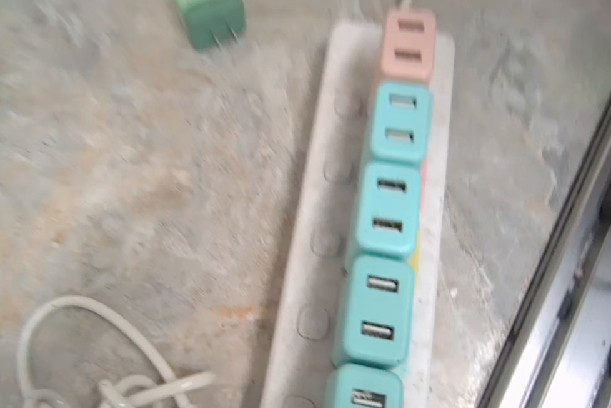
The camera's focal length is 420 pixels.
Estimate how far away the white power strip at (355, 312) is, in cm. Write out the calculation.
Real size: about 7.9 cm
Endpoints: (278, 305), (434, 321)
Apparent size = sqrt((434 - 278)^2 + (321 - 305)^2) = 157 px
Distance from the camera = focal length * real size / apparent size = 420 * 7.9 / 157 = 21.1 cm
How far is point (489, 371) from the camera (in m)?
0.232
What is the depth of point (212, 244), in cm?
25.9
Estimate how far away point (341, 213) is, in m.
0.229
